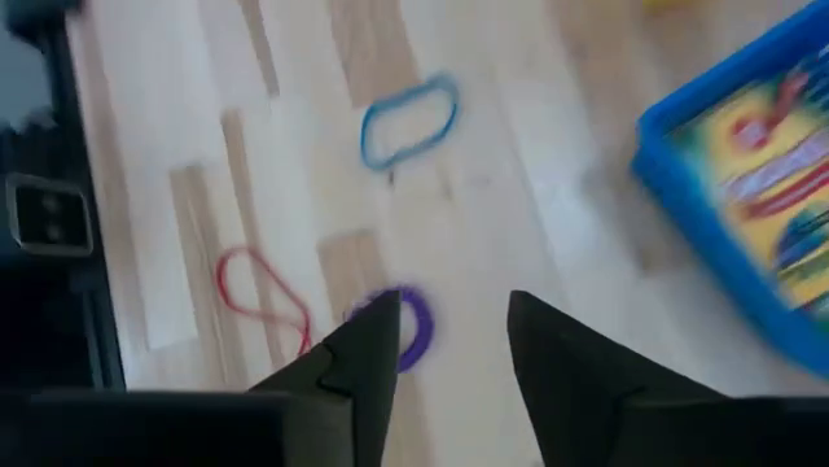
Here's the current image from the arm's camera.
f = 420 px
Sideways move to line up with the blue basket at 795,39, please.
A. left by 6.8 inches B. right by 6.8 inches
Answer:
B. right by 6.8 inches
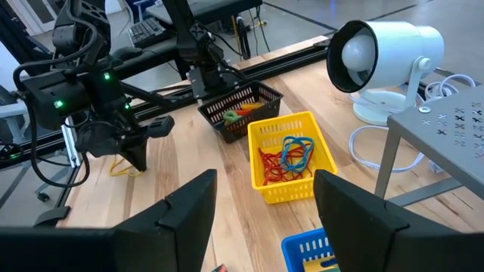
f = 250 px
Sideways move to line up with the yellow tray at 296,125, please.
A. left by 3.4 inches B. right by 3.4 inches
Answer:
B. right by 3.4 inches
